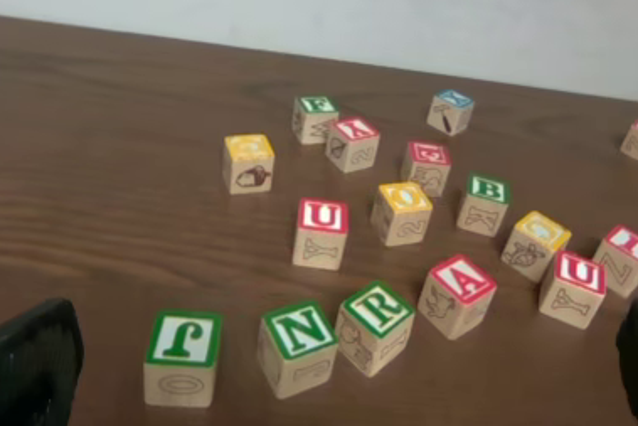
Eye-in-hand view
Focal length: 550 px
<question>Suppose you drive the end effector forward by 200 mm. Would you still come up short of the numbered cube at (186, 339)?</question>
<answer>No</answer>
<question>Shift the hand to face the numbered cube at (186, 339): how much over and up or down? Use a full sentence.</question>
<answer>To point right at the numbered cube at (186, 339), I need to shift 72 mm left and 118 mm down.</answer>
